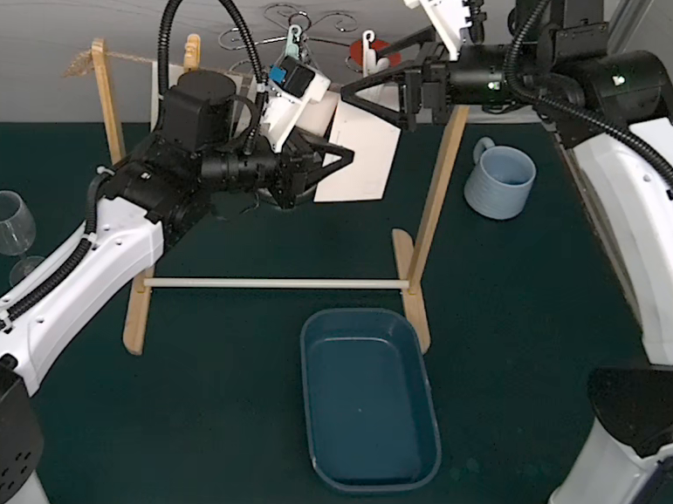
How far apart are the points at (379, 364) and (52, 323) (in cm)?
58.0
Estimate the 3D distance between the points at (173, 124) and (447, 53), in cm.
26.2
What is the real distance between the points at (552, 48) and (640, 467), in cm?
36.3
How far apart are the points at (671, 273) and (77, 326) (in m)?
0.449
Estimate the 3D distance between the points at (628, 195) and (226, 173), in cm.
35.1
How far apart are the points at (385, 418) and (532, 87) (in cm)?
53.3
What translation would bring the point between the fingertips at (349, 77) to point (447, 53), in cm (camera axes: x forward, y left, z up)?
-7.8, -7.7, 0.8
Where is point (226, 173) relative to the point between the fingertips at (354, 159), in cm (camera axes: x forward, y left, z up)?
-7.0, 14.3, -1.7
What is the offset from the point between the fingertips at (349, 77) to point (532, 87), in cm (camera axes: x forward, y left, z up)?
-14.3, -12.6, -3.3
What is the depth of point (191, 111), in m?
0.580
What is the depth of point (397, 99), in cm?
59.3
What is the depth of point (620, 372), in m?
0.503
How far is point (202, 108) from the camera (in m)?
0.579
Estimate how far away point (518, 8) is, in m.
0.552
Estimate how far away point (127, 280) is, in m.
0.558
